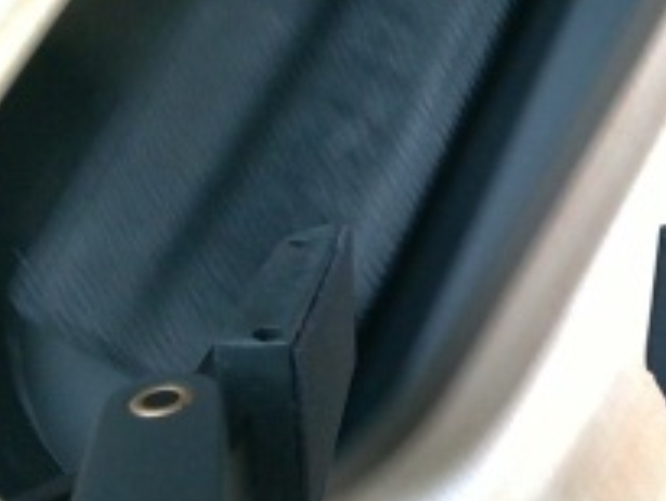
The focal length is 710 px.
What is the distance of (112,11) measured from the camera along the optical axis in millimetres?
229

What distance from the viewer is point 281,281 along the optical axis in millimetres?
89

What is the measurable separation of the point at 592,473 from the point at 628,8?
4.64 inches

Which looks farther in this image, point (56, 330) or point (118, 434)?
point (56, 330)

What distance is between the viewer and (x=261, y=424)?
0.077 m

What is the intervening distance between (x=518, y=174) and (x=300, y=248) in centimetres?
9.3

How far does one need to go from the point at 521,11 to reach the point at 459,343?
0.090 m

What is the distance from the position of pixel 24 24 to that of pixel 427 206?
188 mm

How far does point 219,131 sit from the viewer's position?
221 mm

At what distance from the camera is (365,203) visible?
0.184 metres

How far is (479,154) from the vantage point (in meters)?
0.178

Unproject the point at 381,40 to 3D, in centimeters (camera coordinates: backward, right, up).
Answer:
(-20.0, 1.4, 6.0)

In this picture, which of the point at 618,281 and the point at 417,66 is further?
the point at 417,66

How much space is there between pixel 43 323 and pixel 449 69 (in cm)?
14.0

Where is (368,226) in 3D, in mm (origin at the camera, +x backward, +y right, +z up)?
(-179, 10, 6)

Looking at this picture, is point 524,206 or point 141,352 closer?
point 524,206

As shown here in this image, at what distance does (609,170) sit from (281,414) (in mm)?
122

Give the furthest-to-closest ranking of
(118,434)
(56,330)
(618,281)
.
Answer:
1. (56,330)
2. (618,281)
3. (118,434)

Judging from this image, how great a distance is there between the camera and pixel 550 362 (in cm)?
15.9

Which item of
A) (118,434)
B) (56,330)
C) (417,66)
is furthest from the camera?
(56,330)

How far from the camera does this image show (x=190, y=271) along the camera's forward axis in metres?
0.210

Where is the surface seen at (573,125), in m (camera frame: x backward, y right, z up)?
(-0.171, 0.061, 0.032)

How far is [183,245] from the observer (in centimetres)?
21.4
